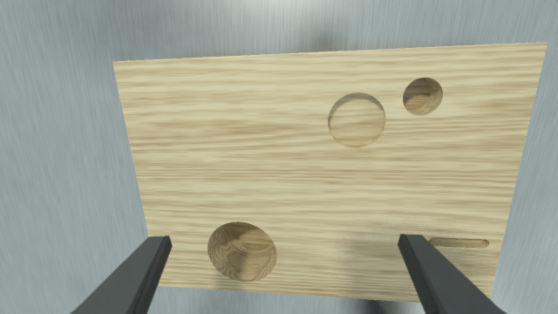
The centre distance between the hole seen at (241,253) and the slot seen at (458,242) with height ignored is 4.5 inches.
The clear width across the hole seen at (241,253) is 1.6 inches.
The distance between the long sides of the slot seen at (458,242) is 0.2 inches.
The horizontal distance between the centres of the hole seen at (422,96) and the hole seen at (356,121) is 1.2 inches.
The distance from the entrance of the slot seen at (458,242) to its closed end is 0.2 inches.
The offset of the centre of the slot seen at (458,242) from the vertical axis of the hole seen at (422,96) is 3.1 inches.
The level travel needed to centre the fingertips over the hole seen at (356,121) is 1.8 inches.
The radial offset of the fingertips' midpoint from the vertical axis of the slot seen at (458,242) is 3.5 inches.
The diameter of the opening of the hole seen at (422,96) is 0.7 inches.
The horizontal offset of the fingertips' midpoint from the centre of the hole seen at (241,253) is 2.0 inches.
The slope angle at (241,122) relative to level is 0 deg.
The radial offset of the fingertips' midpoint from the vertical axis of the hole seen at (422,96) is 2.9 inches.
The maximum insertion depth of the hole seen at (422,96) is 0.7 inches.
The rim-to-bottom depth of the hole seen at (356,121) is 0.3 inches.
